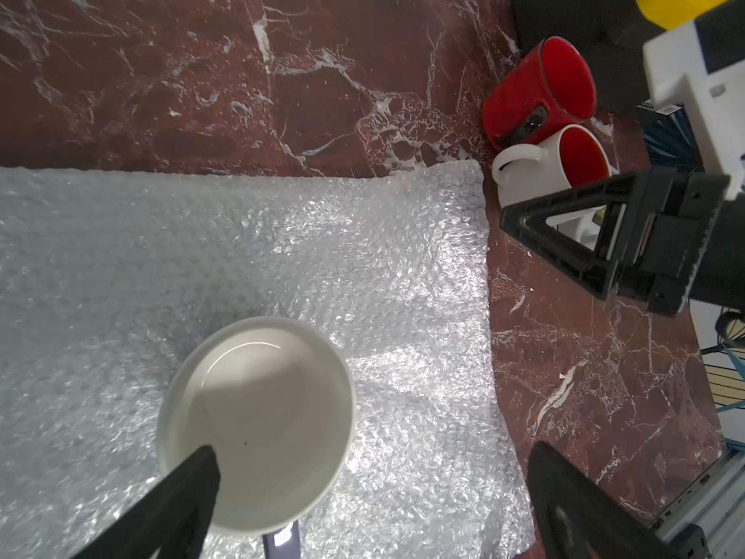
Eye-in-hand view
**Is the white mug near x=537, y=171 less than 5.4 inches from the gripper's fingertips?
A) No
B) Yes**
A)

